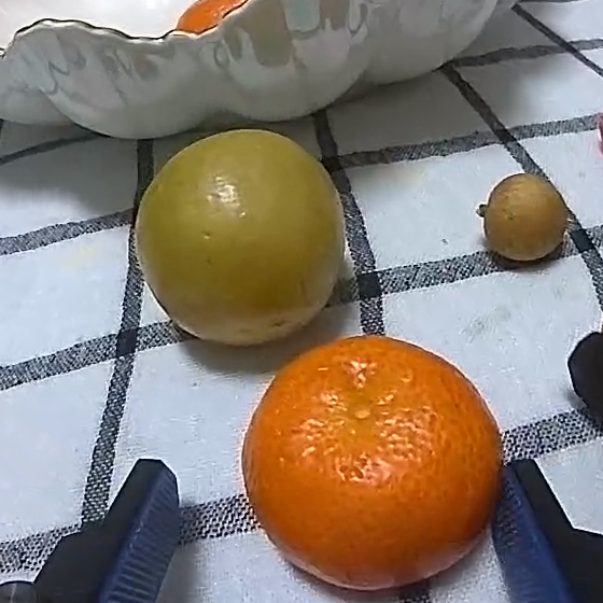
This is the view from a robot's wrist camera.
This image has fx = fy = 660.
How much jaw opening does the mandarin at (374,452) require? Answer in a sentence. Width-wise, the mandarin at (374,452) comes in at 4.2 centimeters.
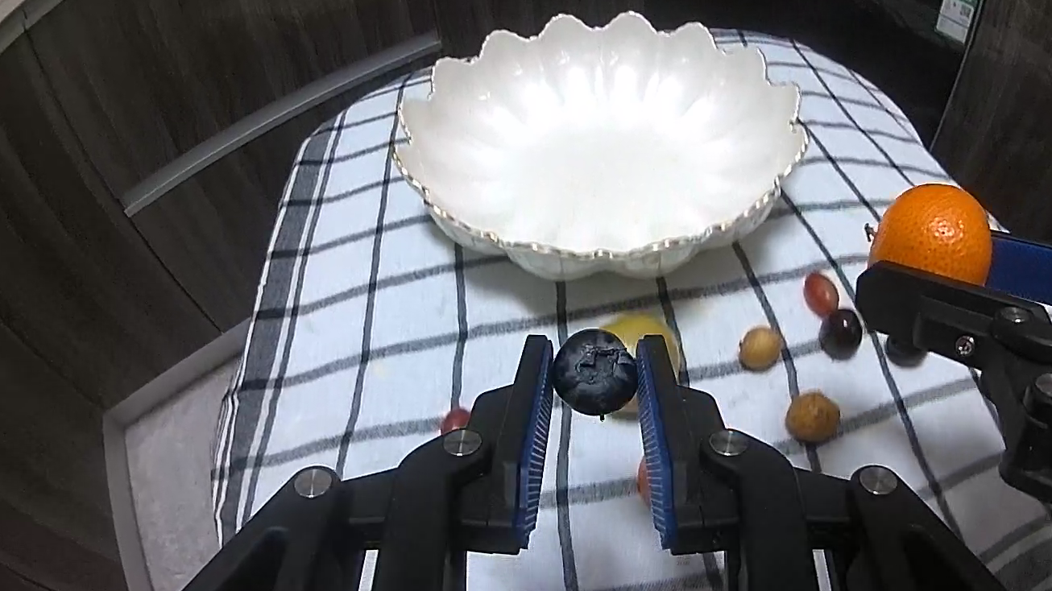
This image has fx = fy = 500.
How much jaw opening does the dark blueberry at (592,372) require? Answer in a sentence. Width-wise, the dark blueberry at (592,372) comes in at 2.1 centimeters.
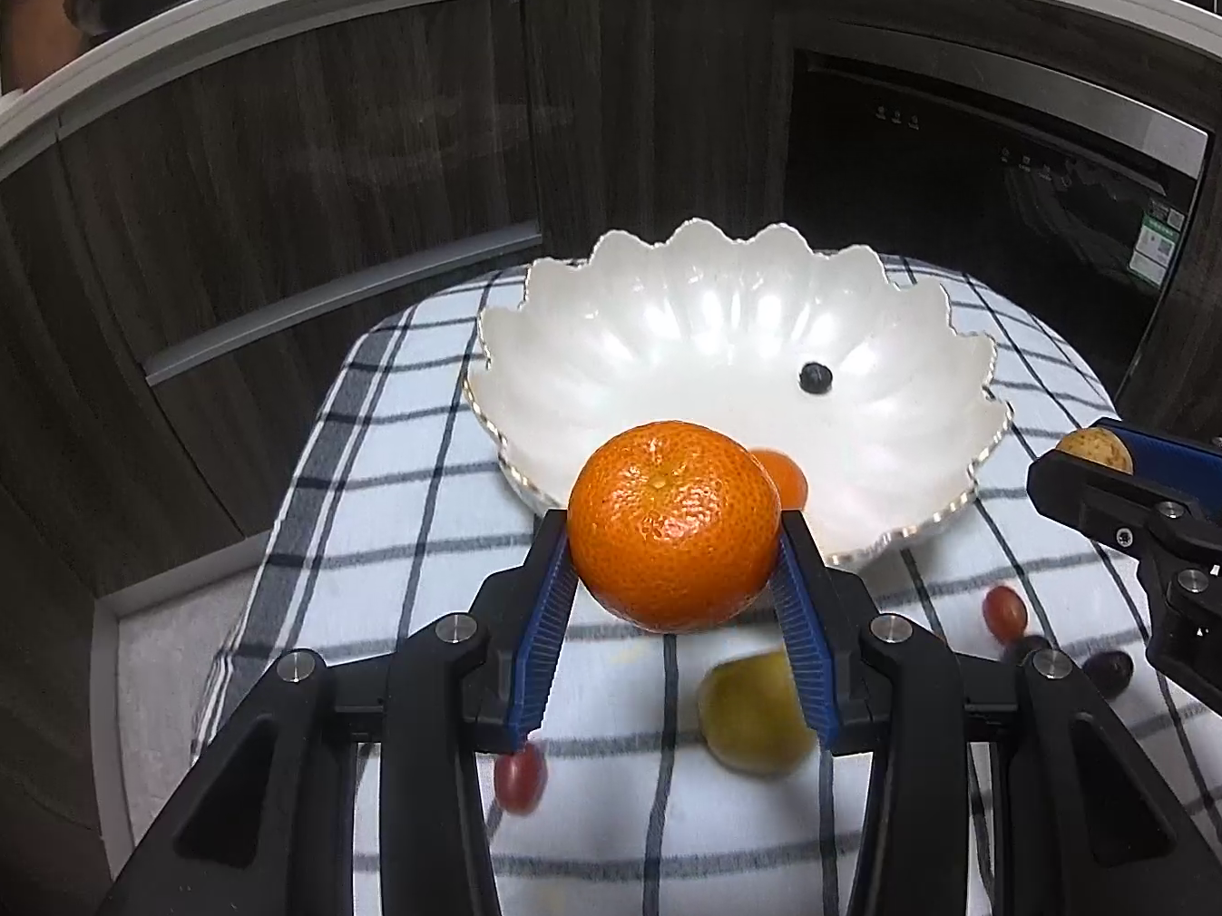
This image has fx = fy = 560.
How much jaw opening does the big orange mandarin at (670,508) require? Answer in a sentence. Width-wise, the big orange mandarin at (670,508) comes in at 4.1 centimeters.
